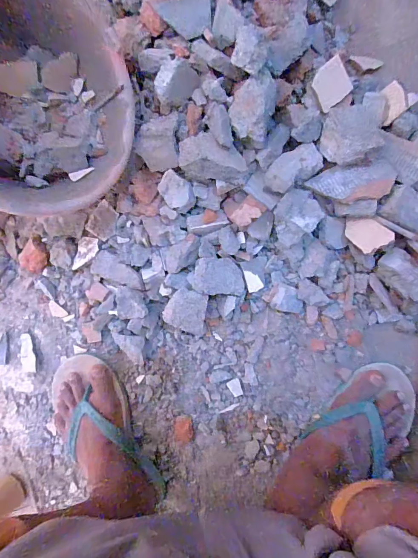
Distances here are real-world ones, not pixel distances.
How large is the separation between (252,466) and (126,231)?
15.75 inches

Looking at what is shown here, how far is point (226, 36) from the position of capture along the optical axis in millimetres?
401

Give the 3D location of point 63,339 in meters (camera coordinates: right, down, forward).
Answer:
(-0.232, 0.097, 0.540)

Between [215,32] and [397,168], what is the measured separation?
0.885ft

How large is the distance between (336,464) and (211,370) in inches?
8.32

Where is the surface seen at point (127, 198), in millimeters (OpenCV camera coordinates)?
(-117, -115, 487)

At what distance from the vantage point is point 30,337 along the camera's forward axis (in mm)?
535

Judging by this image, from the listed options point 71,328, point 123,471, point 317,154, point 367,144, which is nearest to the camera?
point 367,144

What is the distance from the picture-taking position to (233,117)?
0.405 m

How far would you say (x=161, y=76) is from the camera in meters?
0.390

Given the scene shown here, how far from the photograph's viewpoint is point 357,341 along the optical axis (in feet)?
1.588

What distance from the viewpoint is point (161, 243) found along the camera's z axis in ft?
1.552

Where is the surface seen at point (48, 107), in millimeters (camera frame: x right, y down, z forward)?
(-191, -204, 404)

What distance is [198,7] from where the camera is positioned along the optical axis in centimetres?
39.1

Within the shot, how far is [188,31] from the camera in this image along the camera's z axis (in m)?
0.396

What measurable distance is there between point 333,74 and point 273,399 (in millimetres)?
446

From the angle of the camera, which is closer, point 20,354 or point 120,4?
point 120,4

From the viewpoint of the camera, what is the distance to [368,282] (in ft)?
1.518

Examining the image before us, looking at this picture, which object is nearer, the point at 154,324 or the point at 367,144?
the point at 367,144

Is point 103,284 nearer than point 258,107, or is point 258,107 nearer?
point 258,107

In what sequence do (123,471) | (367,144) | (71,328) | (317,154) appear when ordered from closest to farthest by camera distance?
(367,144), (317,154), (123,471), (71,328)

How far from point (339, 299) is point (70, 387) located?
16.23 inches

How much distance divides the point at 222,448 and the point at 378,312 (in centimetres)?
30.5
